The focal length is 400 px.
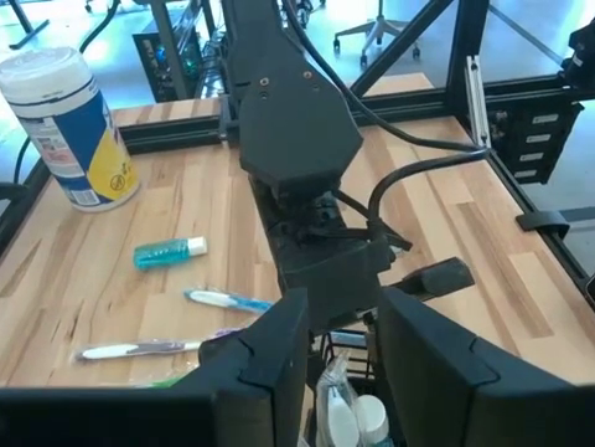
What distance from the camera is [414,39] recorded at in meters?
0.627

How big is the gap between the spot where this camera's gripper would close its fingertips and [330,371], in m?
0.166

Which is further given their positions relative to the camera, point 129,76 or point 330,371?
point 129,76

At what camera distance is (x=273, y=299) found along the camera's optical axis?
466 mm

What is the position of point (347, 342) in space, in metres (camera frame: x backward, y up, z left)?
(-0.404, -0.120, -0.051)

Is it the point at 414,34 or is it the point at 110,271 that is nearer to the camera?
the point at 110,271

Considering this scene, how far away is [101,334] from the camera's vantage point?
1.498 feet

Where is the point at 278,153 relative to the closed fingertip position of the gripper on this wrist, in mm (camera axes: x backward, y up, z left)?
(-93, 55, 23)

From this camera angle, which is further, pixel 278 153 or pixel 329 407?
pixel 329 407

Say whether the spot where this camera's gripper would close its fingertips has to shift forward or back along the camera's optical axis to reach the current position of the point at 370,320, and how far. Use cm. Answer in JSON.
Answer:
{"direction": "forward", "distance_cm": 14.4}

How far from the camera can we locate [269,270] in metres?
0.500

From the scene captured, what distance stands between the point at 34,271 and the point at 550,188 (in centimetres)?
198.3

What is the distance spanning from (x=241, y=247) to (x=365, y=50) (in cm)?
272.9

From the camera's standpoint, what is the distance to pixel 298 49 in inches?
9.10

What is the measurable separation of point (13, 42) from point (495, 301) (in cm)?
462.2

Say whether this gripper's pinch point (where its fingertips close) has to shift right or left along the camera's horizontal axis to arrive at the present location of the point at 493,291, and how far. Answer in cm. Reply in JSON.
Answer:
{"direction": "right", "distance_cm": 20.8}

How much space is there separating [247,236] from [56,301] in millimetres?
246

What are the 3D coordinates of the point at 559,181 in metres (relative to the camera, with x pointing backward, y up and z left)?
(-1.821, 0.194, -1.222)

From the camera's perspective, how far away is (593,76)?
0.689 meters

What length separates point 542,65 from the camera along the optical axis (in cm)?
258.5

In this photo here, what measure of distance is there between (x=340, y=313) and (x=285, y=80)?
0.418ft

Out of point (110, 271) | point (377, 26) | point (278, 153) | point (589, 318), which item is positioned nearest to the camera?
point (278, 153)

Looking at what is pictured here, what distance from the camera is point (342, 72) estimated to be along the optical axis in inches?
107.54

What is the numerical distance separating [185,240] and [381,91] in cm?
48.9

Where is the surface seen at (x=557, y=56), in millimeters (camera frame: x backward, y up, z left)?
(-2646, 1128, -1757)

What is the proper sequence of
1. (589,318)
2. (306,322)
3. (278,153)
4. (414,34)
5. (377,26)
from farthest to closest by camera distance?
1. (377,26)
2. (414,34)
3. (589,318)
4. (278,153)
5. (306,322)

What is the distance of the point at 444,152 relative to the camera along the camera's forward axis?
643 millimetres
